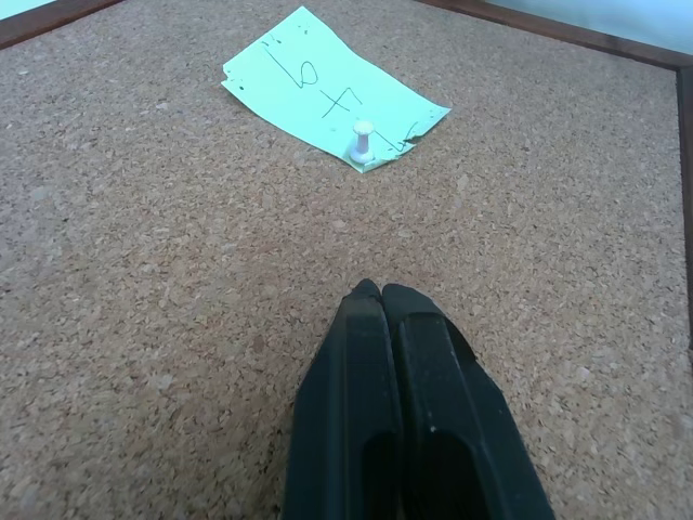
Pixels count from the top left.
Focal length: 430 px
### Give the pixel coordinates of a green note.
(324, 91)

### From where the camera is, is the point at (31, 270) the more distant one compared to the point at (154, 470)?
yep

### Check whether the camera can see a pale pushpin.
yep

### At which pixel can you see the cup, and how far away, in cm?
not in this picture

